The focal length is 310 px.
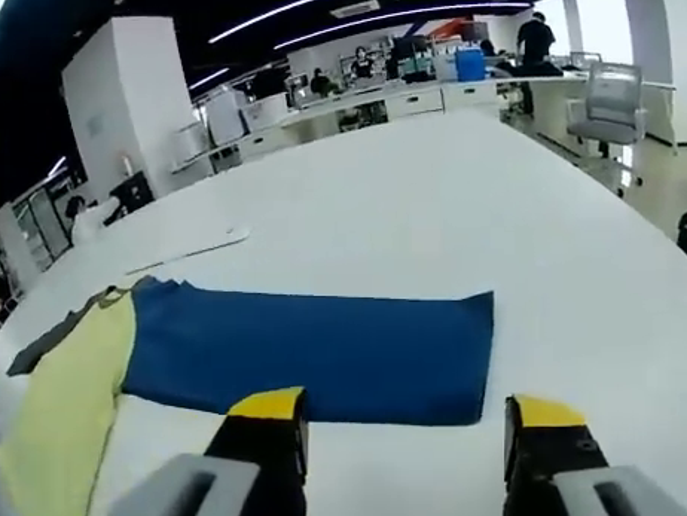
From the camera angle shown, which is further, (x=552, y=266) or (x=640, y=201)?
(x=640, y=201)

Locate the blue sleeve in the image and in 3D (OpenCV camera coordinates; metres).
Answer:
[311,353], at (-0.023, 0.065, 0.210)

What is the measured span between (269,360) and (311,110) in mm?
2613

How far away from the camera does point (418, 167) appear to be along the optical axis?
46.7 centimetres

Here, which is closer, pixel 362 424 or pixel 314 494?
pixel 314 494

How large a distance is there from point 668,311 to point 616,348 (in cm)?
5.6

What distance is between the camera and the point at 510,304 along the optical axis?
0.613 ft

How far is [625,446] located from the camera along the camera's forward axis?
8.1cm

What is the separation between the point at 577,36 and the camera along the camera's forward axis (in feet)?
10.096

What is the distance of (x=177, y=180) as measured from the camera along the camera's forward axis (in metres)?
2.634

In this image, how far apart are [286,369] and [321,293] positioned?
0.082 m

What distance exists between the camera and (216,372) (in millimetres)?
220

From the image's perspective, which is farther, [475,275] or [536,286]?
[475,275]

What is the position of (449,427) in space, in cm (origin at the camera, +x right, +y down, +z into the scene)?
(5.0, 8.6, 13.5)

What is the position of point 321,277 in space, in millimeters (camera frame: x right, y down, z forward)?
(-20, 18, 289)

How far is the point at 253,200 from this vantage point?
23.28 inches

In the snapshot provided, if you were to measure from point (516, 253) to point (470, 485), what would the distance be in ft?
0.601

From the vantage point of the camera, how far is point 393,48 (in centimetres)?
456.5
